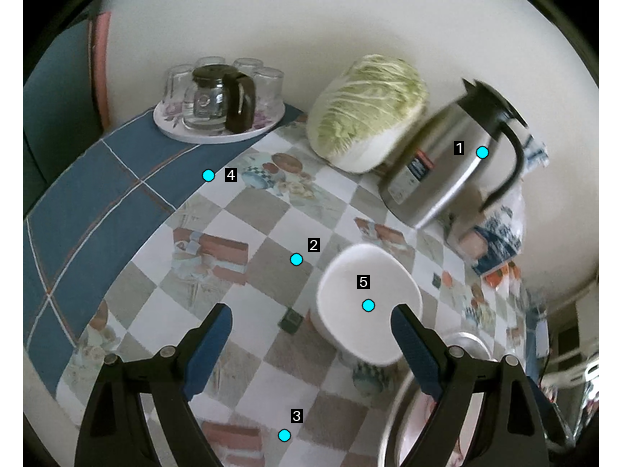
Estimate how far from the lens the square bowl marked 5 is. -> 24.9 cm
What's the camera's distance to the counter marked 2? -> 25.8 cm
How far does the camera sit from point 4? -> 27.4 cm
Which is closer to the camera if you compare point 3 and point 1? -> Point 3
